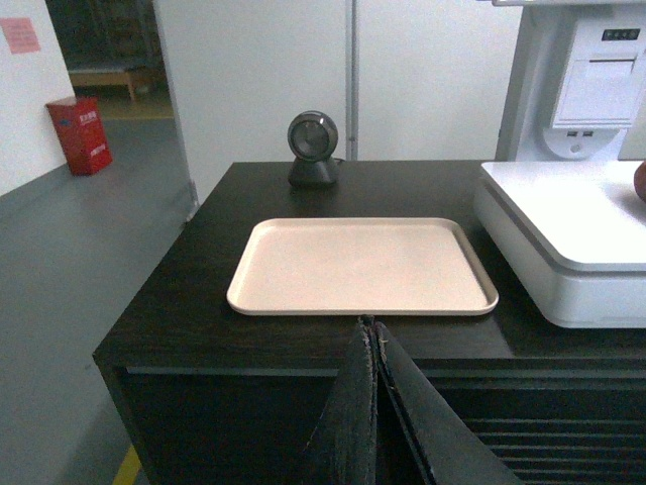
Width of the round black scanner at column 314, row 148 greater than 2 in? Yes
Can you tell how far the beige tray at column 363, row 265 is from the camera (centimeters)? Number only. 52.8
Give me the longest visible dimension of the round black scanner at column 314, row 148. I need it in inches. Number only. 5.2
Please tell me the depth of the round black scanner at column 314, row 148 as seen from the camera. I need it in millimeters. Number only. 743
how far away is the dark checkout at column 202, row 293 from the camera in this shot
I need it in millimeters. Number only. 484
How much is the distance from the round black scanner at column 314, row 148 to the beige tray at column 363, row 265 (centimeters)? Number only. 30.7
